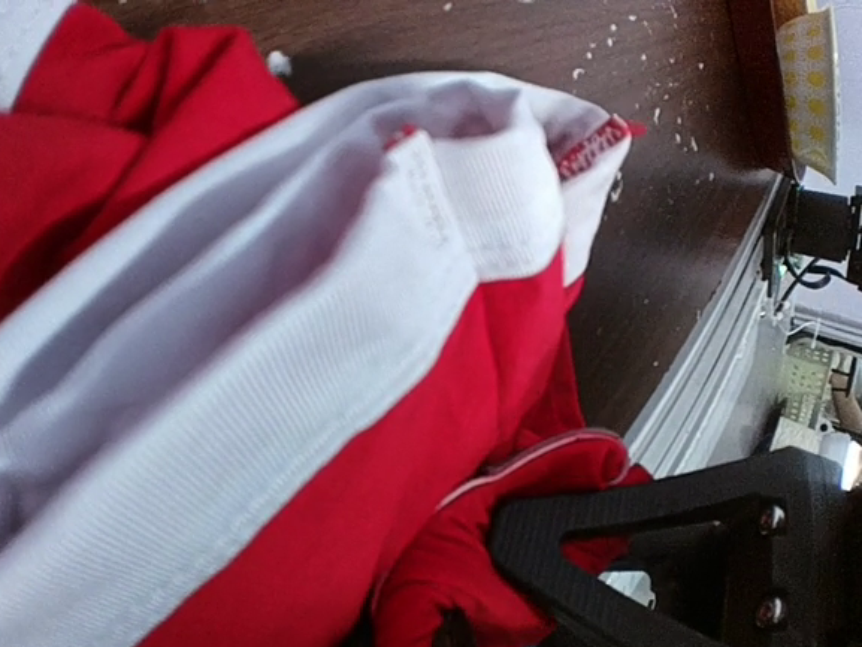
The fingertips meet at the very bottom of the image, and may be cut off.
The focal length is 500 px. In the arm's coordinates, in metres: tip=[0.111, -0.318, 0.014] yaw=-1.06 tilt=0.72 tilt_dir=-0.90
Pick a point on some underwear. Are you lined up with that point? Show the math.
Underwear: pixel (281, 450)
Spot straight below the gripper: (360, 593)
Error right in the picture: about -0.025 m
Error up in the picture: about 0.054 m
Picture right, in the arm's axes = (cos(yaw), sin(yaw)) = (cos(-1.06), sin(-1.06)) = (0.489, -0.872)
Picture up, in the arm's axes = (-sin(yaw), cos(yaw)) = (0.872, 0.489)
Move = error right * picture right + error up * picture up = -0.025 * (0.489, -0.872) + 0.054 * (0.872, 0.489) = (0.035, 0.048) m
New position = tip + move = (0.111, -0.318) + (0.035, 0.048) = (0.146, -0.270) m
Length of the move = sqrt(0.035^2 + 0.048^2) = 0.059 m
Lined up (within 0.02 m)? 0.059 >= 0.02, so no
